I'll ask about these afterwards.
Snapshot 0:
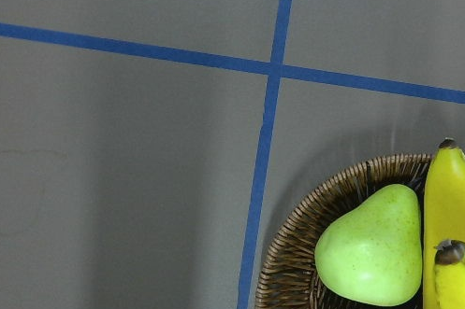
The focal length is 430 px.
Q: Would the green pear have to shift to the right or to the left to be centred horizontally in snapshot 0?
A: left
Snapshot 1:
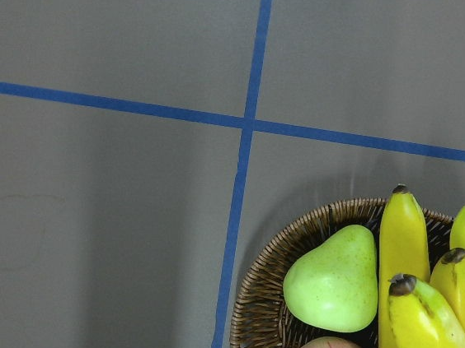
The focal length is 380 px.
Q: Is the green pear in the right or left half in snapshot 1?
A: right
